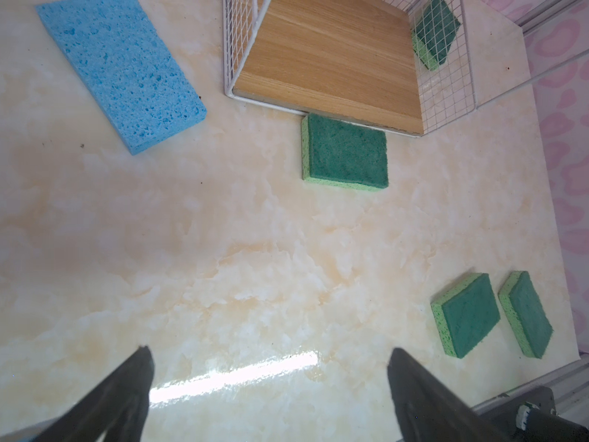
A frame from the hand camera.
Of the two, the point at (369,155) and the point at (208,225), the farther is the point at (369,155).
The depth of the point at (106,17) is 19 cm.
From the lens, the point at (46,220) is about 17 cm away.
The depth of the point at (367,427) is 29 cm.
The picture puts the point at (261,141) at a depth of 27 cm.
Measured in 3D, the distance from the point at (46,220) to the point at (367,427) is 36 cm.
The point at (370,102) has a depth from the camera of 34 cm.
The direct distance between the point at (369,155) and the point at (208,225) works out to 21 cm.
